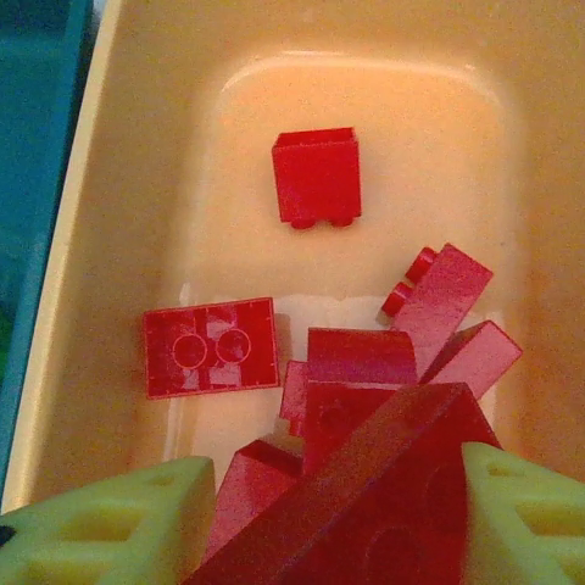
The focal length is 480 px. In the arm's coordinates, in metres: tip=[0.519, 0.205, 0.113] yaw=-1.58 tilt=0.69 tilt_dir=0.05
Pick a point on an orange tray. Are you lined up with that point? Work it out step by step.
Orange tray: at (55, 367)
Going straight down, the gripper lands at: (325, 474)
Gap right in the picture ≈ -0.077 m
Gap up in the picture ≈ 0.023 m
Picture right, in the arm's axes = (cos(yaw), sin(yaw)) = (cos(-1.58), sin(-1.58)) = (-0.009, -1.000)
Picture up, in the arm's axes = (-sin(yaw), cos(yaw)) = (1.000, -0.009)
Move = gap right · picture right + gap up · picture up = -0.077 · (-0.009, -1.000) + 0.023 · (1.000, -0.009) = (0.024, 0.077) m
Goal = tip + move = (0.519, 0.205) + (0.024, 0.077) = (0.543, 0.282) m
Distance to move = √(0.024² + 0.077²) = 0.081 m
Lined up (within 0.02 m)? 0.081 ≥ 0.02, so no
